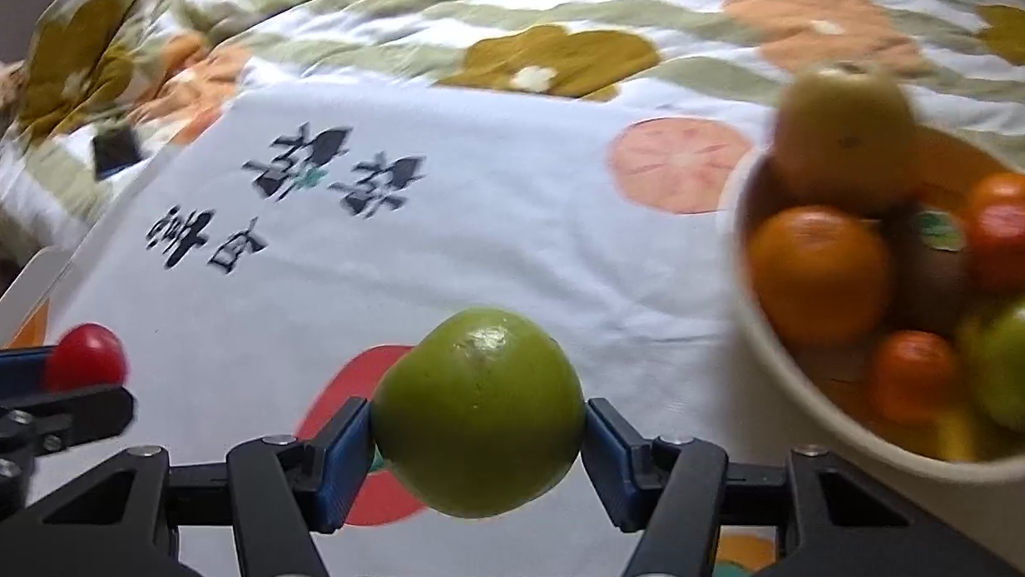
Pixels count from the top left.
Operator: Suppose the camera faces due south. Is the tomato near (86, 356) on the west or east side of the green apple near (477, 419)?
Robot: east
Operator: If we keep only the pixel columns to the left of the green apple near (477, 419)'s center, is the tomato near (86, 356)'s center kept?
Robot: yes
